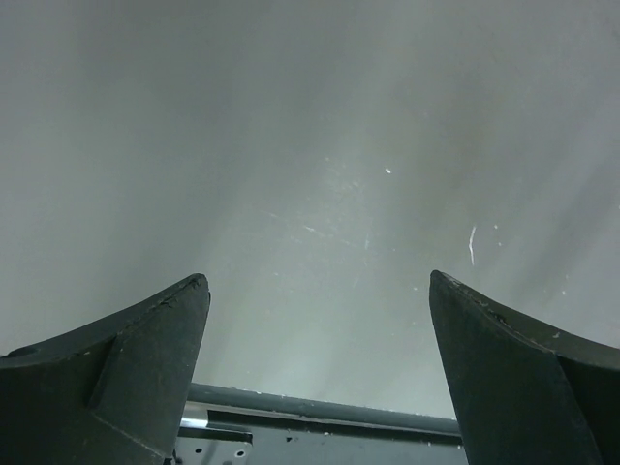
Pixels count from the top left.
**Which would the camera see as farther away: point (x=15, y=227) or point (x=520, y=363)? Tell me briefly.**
point (x=15, y=227)

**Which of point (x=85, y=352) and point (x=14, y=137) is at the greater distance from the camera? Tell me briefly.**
Point (x=14, y=137), I'd say.

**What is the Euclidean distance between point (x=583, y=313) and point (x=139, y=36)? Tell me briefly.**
Just about 518 mm.

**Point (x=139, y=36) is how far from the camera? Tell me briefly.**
Approximately 209 mm.

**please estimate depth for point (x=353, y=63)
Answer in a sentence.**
I'd estimate 249 mm.

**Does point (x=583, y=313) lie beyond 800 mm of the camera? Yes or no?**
No.

